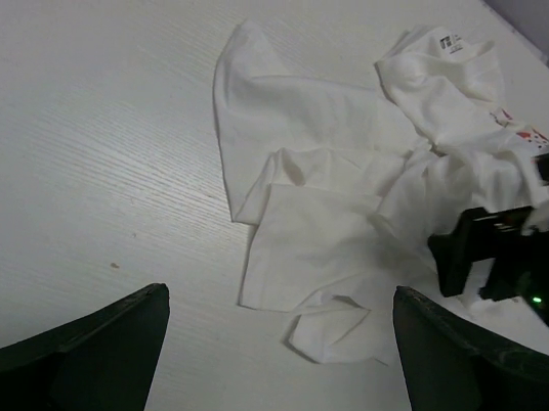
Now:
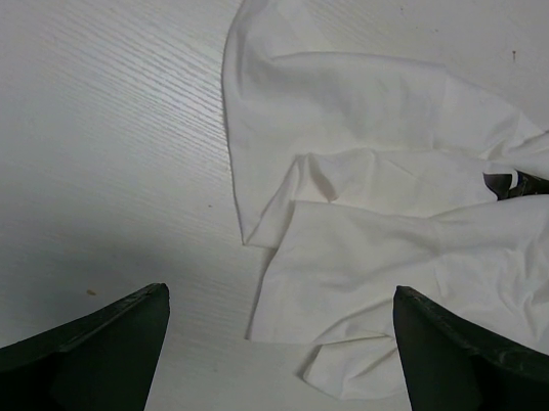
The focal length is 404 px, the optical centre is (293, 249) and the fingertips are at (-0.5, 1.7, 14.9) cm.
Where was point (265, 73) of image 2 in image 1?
[246, 90]
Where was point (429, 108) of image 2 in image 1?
[368, 119]
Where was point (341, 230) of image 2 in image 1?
[310, 208]
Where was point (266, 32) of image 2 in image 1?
[246, 60]
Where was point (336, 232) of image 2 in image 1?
[306, 210]
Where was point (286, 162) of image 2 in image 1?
[264, 155]
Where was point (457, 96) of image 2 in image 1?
[386, 112]
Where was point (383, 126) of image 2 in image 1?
[335, 132]
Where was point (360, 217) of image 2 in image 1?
[323, 197]
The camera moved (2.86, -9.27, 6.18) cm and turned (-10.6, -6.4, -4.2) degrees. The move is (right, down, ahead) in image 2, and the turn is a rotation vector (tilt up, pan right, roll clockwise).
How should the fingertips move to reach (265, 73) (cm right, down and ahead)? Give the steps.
Same point in image 1: (246, 90)
Lens distortion: small
Corrected for the turn = (246, 90) rotated by (10.6, 6.4, 4.2) degrees = (305, -5)
Disparity in y = -5 - 73 = -78 px
Pixels from centre = -5 - 249 = -254 px
Depth = (focal length * move down - pixels from centre * move ahead) / disparity = (404 * (-9.27) - (-254) * 6.18) / (-78) = (-3745.08 - (-1569.72)) / (-78) = -2175.36 / (-78) = 27.9 cm
Right of the camera ~ -2.0 cm
Down from the camera ~ -12.3 cm
From the fingertips = (right, down, depth) - fingertips = (-2.0, -12.3, 27.9) - (-0.5, 1.7, 14.9) = (-1.5, -14.0, 13.0) cm
If I closed now, would that point be between the fingertips? no
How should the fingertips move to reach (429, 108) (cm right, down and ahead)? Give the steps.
Same point in image 1: (368, 119)
Lens distortion: small
Corrected for the turn = (368, 119) rotated by (10.6, 6.4, 4.2) degrees = (438, 33)
Disparity in y = 33 - 108 = -75 px
Pixels from centre = 33 - 249 = -216 px
Depth = (focal length * move down - pixels from centre * move ahead) / disparity = (404 * (-9.27) - (-216) * 6.18) / (-75) = (-3745.08 - (-1334.88)) / (-75) = -2410.2 / (-75) = 32.1 cm
Right of the camera ~ 10.9 cm
Down from the camera ~ -11.3 cm
From the fingertips = (right, down, depth) - fingertips = (10.9, -11.3, 32.1) - (-0.5, 1.7, 14.9) = (11.4, -13.0, 17.2) cm
If I closed now, would that point be between the fingertips? no
